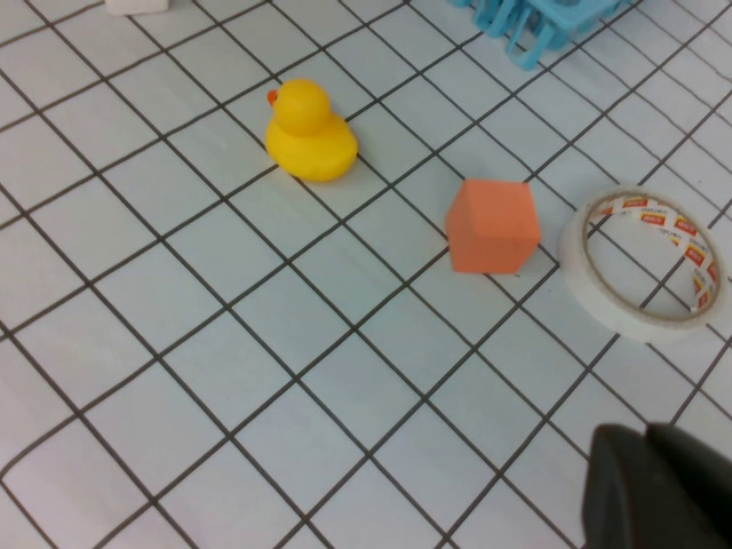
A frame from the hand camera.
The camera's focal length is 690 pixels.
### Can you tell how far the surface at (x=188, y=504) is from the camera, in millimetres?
288

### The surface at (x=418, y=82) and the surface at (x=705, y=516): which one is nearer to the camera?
surface at (x=705, y=516)

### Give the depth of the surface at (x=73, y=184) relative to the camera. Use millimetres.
349

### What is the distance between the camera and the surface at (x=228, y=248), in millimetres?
352

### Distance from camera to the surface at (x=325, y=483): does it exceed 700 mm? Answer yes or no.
No

